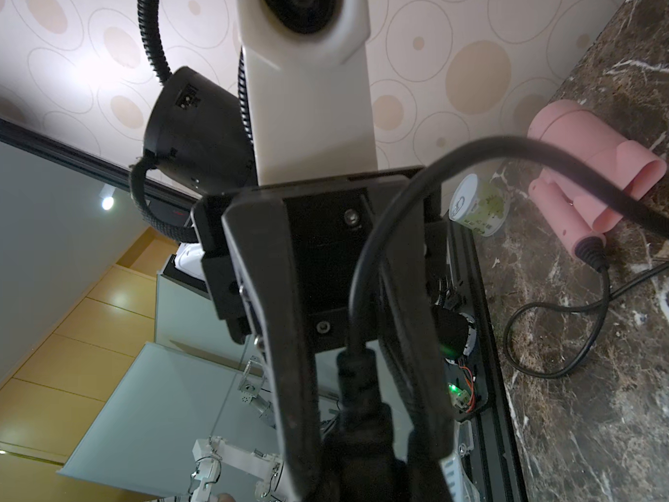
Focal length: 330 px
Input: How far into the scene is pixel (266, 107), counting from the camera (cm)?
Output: 12.2 cm
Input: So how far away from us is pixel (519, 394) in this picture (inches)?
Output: 13.0 in
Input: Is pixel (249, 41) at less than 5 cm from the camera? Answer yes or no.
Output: No
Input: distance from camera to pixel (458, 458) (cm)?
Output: 37.9 cm
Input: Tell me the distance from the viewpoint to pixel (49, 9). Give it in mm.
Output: 594 mm
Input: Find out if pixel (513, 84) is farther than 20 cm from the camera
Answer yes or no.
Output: Yes
